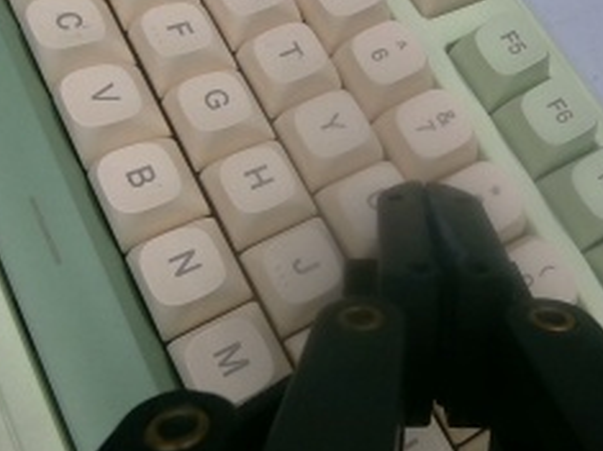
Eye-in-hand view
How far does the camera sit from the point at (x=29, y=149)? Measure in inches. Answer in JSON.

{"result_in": 4.3}

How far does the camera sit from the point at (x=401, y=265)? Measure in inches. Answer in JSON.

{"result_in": 3.0}

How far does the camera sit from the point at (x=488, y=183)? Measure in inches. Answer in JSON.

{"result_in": 4.3}

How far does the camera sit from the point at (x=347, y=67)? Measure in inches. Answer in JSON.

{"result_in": 4.7}

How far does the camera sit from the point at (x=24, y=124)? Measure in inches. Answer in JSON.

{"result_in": 4.4}

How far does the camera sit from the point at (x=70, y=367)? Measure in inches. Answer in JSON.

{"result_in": 3.8}

